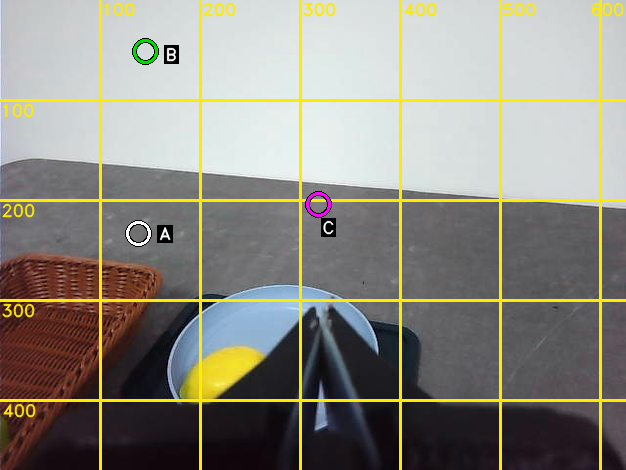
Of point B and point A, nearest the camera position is point A.
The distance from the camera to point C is 74 cm.
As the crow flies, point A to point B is 34 cm.
